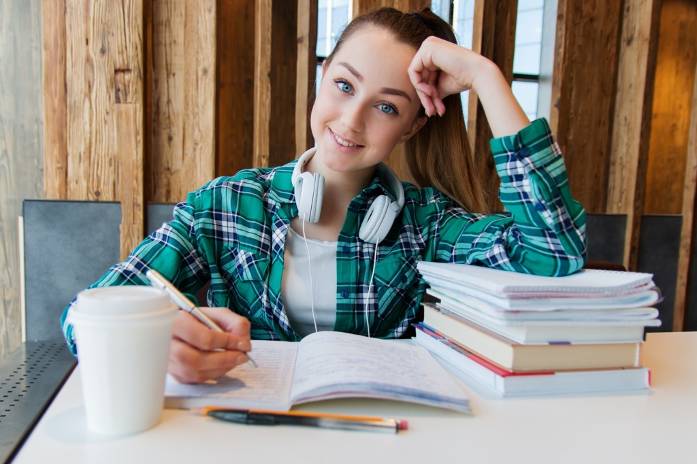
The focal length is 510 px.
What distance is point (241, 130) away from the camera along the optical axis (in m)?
2.47

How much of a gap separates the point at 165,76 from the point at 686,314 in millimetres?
3015

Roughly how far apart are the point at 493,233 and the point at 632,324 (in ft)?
1.49

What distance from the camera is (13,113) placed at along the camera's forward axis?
2.03m

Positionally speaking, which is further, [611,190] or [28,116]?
[611,190]

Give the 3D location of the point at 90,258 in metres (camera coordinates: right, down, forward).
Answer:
(-0.95, 0.10, 1.86)

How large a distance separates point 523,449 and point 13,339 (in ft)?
7.47

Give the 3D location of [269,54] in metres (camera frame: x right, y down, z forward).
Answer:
(-0.33, -0.74, 2.12)

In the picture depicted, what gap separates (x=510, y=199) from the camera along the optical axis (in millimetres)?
1055

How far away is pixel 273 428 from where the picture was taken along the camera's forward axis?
54cm

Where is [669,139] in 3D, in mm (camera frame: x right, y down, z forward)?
(2180, -626, 3434)

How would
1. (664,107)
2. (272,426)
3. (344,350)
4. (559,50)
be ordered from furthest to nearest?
(664,107)
(559,50)
(344,350)
(272,426)

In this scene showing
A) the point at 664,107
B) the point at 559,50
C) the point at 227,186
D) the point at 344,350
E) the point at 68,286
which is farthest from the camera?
the point at 664,107

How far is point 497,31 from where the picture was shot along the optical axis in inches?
107

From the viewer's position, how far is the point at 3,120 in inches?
79.3

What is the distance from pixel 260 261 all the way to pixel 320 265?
0.15 meters

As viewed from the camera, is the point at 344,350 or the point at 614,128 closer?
the point at 344,350

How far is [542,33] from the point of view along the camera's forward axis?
2830 millimetres

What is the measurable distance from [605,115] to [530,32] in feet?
2.08

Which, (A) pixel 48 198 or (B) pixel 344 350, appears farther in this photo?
(A) pixel 48 198

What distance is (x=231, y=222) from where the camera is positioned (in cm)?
119

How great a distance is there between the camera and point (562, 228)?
101cm

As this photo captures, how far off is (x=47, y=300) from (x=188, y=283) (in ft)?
3.26
